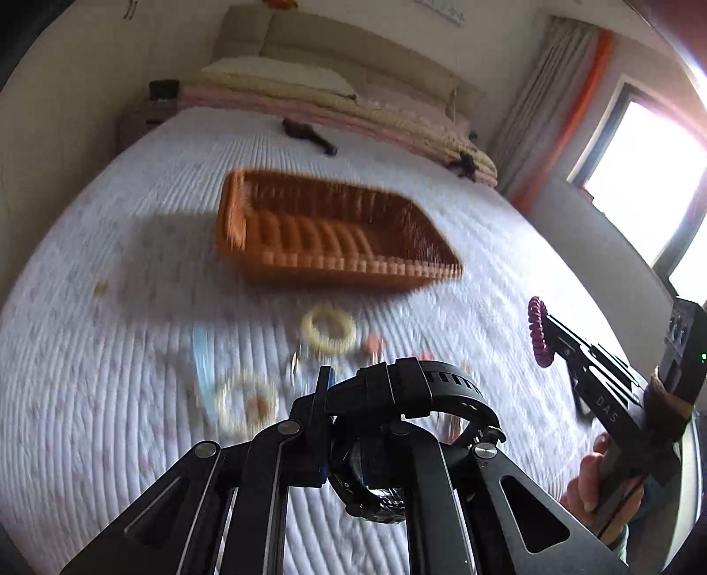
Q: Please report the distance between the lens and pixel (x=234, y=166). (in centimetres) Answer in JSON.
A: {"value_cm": 44.0}
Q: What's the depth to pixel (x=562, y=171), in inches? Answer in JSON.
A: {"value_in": 55.1}
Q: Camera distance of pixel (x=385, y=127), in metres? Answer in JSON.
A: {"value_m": 1.071}
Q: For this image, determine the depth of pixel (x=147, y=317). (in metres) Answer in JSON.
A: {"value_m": 0.200}
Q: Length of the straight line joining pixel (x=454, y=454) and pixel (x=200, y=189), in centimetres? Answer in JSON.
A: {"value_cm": 44.6}
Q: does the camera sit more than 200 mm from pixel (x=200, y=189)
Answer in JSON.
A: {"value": true}
